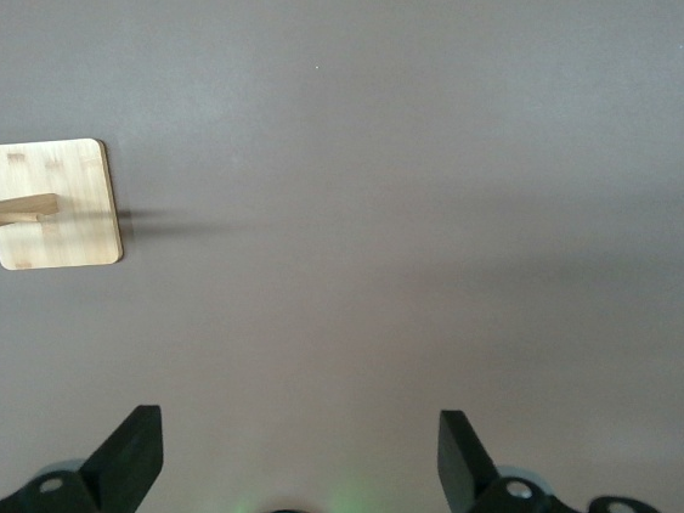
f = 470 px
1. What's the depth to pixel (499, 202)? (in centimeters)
about 60.6cm
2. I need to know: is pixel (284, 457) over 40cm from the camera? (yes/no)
yes
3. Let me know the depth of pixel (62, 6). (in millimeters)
about 544mm
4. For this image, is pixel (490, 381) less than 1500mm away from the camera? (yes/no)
yes
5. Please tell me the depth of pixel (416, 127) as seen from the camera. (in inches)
about 23.0in
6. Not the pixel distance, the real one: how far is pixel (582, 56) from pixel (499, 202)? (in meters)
about 0.195m
